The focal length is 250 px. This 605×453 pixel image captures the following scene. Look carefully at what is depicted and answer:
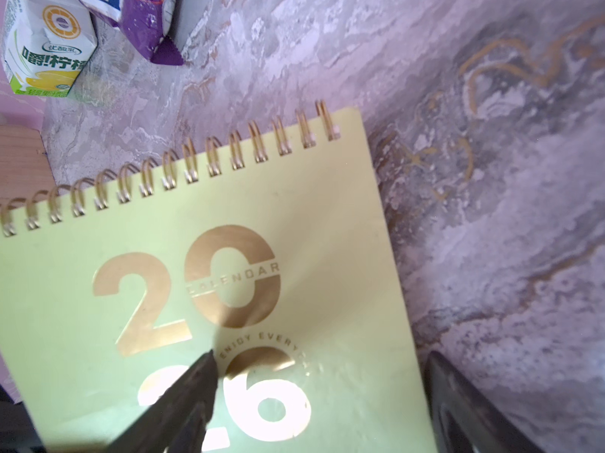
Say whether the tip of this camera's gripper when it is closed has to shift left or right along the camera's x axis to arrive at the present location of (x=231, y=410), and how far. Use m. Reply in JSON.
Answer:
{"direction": "left", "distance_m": 0.033}

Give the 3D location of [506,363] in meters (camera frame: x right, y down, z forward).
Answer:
(0.066, 0.041, 0.079)

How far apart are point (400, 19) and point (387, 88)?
2.1cm

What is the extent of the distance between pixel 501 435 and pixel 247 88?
15.8 cm

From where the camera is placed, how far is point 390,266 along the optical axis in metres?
0.084

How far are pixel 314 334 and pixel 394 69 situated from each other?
93 millimetres

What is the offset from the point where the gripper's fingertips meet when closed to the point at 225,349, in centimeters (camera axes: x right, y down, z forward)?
(-3.5, -0.7, 0.1)

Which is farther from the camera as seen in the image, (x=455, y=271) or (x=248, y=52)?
(x=248, y=52)

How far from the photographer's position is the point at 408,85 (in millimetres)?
87

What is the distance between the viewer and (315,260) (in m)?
0.088

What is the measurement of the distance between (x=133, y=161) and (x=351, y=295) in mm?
236

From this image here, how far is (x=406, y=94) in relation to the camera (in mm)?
88

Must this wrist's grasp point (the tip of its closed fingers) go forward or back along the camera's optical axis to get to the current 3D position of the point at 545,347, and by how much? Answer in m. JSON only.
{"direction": "back", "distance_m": 0.023}

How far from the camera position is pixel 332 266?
0.087 meters

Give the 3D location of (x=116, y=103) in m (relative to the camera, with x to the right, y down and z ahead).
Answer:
(-0.169, -0.105, 0.241)

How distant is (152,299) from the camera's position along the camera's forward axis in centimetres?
9.8

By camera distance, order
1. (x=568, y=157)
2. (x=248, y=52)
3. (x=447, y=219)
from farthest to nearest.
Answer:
(x=248, y=52) > (x=447, y=219) > (x=568, y=157)

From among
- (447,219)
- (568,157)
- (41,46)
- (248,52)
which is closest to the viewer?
(568,157)

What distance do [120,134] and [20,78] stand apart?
135mm

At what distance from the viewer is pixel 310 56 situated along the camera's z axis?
11.0 cm

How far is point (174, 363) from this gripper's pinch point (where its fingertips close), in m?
0.055

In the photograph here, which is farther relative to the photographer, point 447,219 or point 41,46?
point 41,46

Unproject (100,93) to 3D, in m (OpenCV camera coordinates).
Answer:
(-0.197, -0.122, 0.260)

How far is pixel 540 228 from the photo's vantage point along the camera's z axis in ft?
0.228

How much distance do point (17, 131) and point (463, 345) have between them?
24.54 inches

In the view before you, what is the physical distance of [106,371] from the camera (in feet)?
0.343

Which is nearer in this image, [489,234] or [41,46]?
[489,234]
